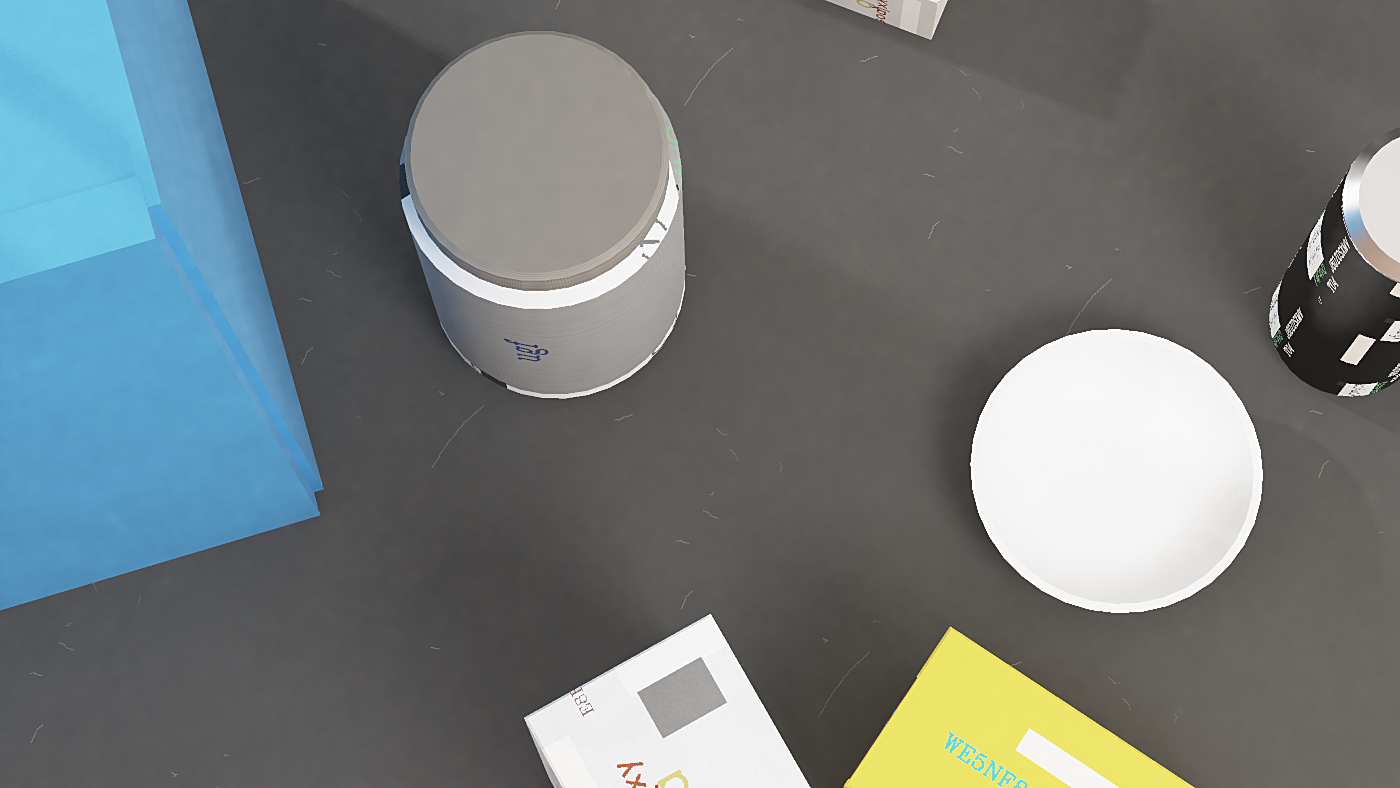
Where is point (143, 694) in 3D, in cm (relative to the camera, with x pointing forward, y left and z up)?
(100.0, 18.7, -10.1)

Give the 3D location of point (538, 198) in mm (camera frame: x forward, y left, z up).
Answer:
(904, 49, 59)

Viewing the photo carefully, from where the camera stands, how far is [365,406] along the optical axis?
3.365ft

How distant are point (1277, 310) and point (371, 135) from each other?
320 millimetres

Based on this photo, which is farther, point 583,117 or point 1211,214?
point 1211,214

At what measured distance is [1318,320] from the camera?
968 mm

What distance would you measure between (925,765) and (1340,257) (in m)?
0.20

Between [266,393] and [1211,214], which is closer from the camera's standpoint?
[266,393]

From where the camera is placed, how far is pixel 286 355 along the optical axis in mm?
1031

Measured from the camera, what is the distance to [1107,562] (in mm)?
1005

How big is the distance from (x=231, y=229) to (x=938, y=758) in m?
0.28

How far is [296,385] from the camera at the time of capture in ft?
3.37

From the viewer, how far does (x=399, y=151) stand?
41.32 inches

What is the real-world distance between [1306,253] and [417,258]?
0.30 meters

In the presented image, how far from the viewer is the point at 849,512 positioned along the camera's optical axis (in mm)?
1015

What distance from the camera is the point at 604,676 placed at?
0.86 meters

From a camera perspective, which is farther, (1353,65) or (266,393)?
(1353,65)
